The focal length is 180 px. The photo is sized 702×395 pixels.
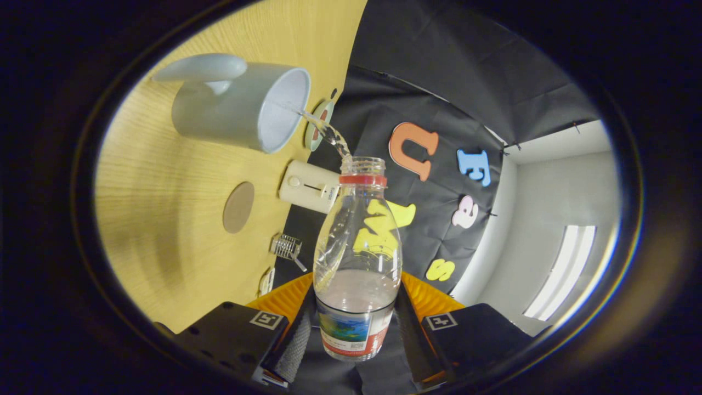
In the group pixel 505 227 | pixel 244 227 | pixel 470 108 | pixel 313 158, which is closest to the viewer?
pixel 244 227

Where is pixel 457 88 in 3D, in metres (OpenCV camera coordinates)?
(0.596, -0.780, 0.706)

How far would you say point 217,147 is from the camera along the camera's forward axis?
164mm

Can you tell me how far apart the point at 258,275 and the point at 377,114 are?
3.171 ft

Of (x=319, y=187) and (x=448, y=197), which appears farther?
(x=448, y=197)

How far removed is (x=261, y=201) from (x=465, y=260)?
57.47 inches

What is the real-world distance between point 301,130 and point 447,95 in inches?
37.76

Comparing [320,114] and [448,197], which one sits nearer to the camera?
[320,114]

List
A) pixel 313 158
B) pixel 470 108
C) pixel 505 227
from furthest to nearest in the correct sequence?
1. pixel 505 227
2. pixel 470 108
3. pixel 313 158

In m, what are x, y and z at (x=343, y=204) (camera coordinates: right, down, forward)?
(-0.008, 0.000, 0.108)

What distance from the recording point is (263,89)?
0.224 ft

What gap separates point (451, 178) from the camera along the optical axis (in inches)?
39.29

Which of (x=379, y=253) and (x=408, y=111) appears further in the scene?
(x=408, y=111)

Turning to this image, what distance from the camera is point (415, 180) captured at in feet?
3.06

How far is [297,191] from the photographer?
0.46 metres

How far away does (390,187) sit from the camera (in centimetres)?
89.8

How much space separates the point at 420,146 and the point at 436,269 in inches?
37.46

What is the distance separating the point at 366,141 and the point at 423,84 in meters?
0.58

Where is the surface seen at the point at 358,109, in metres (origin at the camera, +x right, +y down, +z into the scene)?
(0.011, -0.544, 0.784)

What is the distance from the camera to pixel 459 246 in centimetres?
112.9

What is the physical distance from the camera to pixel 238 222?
0.29m

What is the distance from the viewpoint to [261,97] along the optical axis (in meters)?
0.07

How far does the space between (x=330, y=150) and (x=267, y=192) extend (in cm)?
46.4
